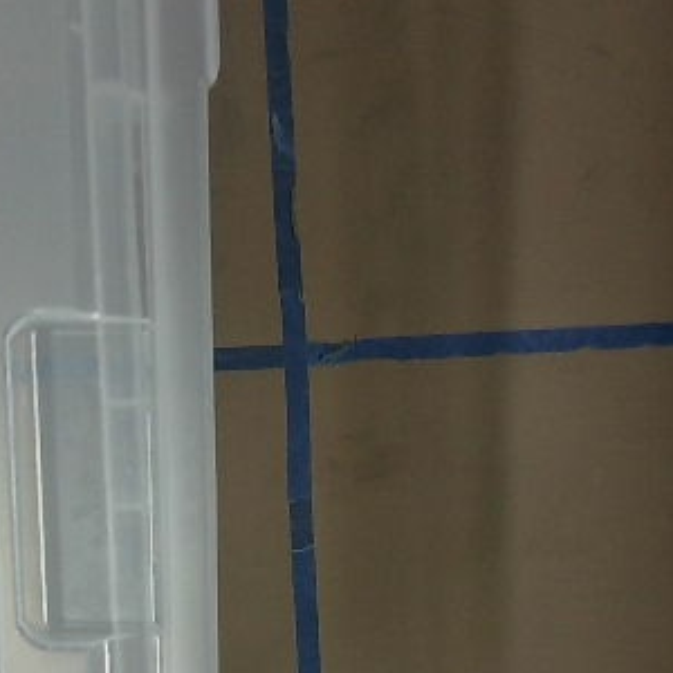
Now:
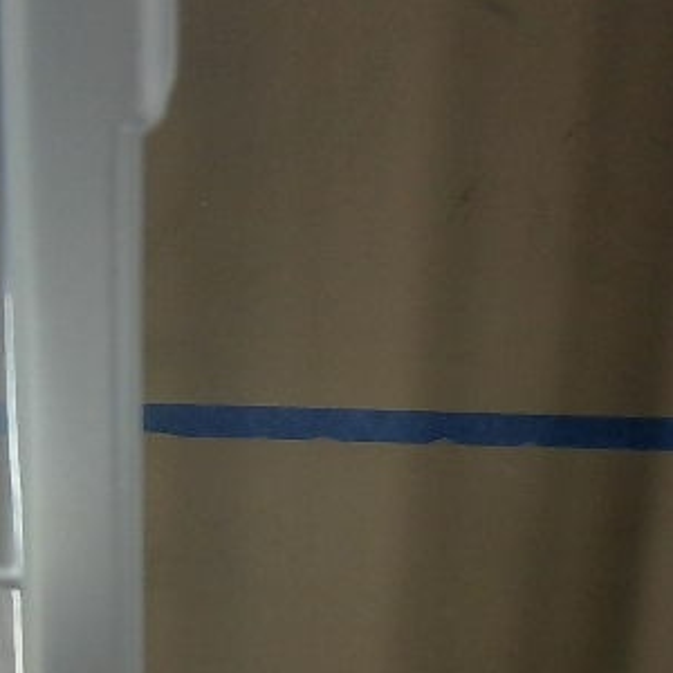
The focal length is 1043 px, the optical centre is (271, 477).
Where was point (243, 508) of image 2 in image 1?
[446, 409]
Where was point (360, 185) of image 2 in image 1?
[516, 174]
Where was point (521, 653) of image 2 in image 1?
[655, 503]
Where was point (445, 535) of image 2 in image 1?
[592, 417]
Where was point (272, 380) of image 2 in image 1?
[463, 314]
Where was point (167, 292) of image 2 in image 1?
[387, 258]
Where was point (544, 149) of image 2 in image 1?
[638, 140]
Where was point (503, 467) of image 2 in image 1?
[630, 364]
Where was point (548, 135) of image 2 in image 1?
[640, 131]
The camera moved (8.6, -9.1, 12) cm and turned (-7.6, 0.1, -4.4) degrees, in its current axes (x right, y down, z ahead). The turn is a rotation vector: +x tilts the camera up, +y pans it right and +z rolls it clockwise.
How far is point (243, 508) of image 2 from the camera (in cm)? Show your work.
In image 1: (446, 409)
Lens distortion: small
Corrected for the turn = (446, 409) rotated by (7.6, -0.1, 4.4) degrees = (457, 282)
Parallax in y = 282 − 508 = -226 px
Pixels from centre = 282 − 477 = -195 px
Depth = (focal length × move down − pixels from centre × move ahead) ÷ parallax = (1043 × (-9.1) − (-195) × 12) ÷ (-226) = (-9491.3 − (-2340)) ÷ (-226) = -7151.3 ÷ (-226) = 31.6 cm
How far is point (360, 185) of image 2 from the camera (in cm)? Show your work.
In image 1: (516, 174)
Lens distortion: small
Corrected for the turn = (516, 174) rotated by (7.6, -0.1, 4.4) degrees = (555, 38)
Parallax in x = 555 − 360 = 195 px
Pixels from centre = 555 − 271 = 284 px
Depth = (focal length × move right − pixels from centre × move ahead) ÷ parallax = (1043 × 8.6 − 284 × 12) ÷ 195 = (8969.8 − 3408) ÷ 195 = 5561.8 ÷ 195 = 28.5 cm
